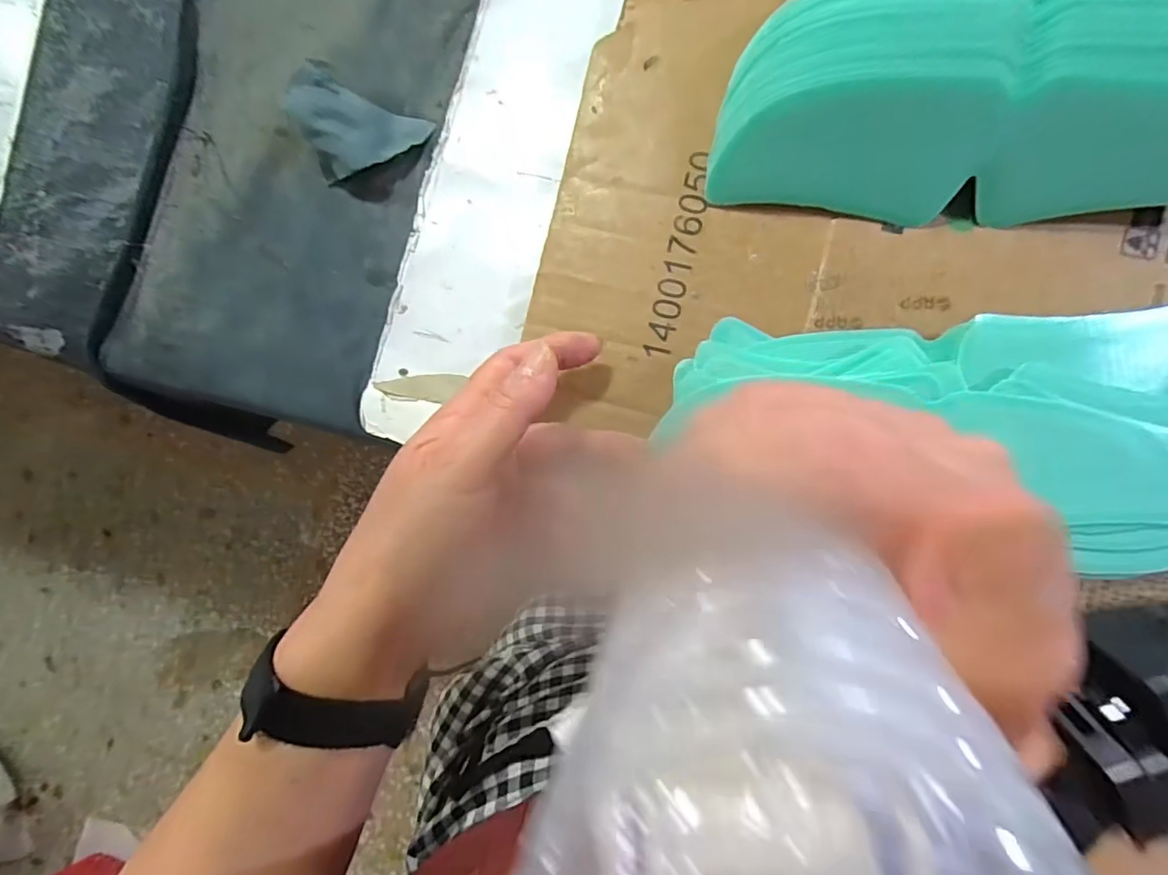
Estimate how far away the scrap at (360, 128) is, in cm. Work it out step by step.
Edge pixels: (294, 73), (424, 144)
Real size: about 7.9 cm
Size in pixels = sqrt((424 - 294)^2 + (144 - 73)^2) = 148 px
Focal length: about 550 px
Distance = focal length * real size / size in pixels = 550 * 7.9 / 148 = 29.4 cm
